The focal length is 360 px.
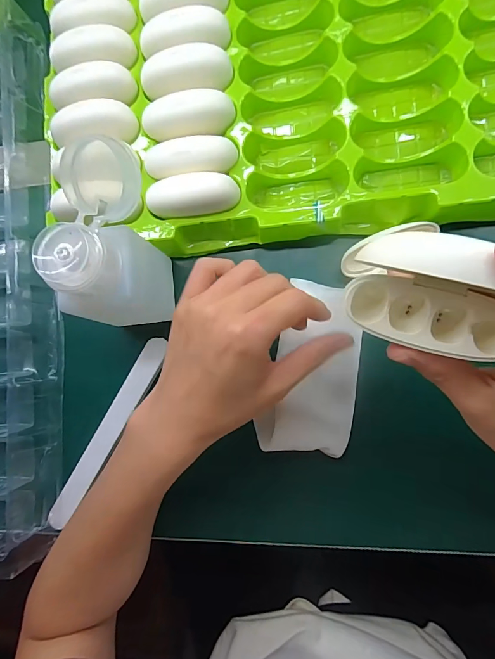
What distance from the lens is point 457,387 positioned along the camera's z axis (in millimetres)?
159

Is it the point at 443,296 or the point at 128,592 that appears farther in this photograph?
the point at 128,592

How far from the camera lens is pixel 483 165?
25.9cm

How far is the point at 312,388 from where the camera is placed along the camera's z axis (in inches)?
10.07

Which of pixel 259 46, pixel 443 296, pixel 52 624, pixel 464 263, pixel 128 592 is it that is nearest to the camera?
pixel 464 263

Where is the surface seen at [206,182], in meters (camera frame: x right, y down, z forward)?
(-0.028, -0.101, 0.246)

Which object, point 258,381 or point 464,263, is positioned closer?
point 464,263

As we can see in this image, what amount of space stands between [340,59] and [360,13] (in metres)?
0.049

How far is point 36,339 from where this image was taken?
0.303 meters

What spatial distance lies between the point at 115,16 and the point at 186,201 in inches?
6.28

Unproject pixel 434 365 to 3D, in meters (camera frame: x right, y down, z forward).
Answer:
(0.080, 0.016, 0.154)

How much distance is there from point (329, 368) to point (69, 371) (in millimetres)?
210

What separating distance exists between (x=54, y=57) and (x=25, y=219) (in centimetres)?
12.8

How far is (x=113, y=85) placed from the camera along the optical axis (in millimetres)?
263

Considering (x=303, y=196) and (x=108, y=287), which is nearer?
(x=108, y=287)

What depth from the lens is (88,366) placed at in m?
0.309

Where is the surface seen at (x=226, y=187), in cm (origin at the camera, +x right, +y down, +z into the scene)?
(-1.5, -9.9, 25.1)

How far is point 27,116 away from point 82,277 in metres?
0.224

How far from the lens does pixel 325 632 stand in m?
0.271

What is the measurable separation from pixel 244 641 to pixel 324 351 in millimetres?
286

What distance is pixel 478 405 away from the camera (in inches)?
6.29

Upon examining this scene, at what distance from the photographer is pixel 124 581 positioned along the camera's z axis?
24.8 cm

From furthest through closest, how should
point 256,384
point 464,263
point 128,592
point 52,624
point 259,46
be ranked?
point 259,46
point 128,592
point 52,624
point 256,384
point 464,263
